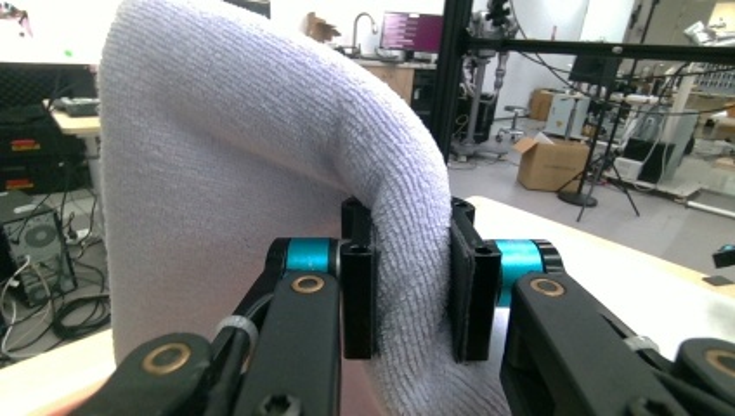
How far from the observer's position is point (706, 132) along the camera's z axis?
3.88 m

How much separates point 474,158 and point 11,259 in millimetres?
3365

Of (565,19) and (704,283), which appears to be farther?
(565,19)

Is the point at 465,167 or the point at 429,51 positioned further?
the point at 429,51

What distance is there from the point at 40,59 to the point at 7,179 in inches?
35.87

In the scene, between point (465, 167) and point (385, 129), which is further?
point (465, 167)

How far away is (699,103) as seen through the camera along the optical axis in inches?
126.33

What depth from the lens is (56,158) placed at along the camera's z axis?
2.13 m

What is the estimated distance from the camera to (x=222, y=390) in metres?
0.05

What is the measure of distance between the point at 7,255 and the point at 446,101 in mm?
1646

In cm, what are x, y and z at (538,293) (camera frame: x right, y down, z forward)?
(3.1, 1.6, 6.8)

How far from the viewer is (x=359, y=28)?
3.57 m

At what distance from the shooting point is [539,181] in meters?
2.91

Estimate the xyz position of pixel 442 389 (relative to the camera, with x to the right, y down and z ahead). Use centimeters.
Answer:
(1.7, 4.0, 8.3)

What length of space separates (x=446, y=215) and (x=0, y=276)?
1722mm

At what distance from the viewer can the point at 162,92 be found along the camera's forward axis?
9.8 centimetres

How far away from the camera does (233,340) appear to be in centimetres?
6.2
